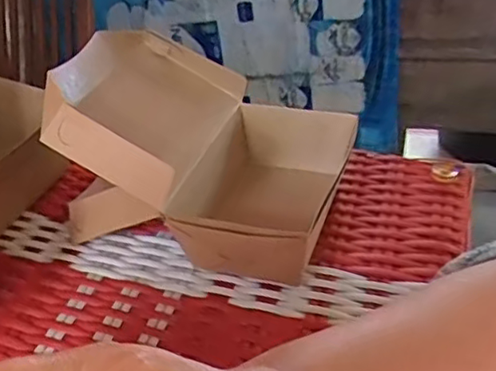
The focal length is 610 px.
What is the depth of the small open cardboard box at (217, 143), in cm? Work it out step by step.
Edges: (41, 123), (337, 187)
True size ≈ 21.2 cm
Size in pixels = √((337 - 41)² + (187 - 123)²) = 303 px
Depth = focal length · true size / size in pixels = 610 · 21.2 / 303 = 42.7 cm
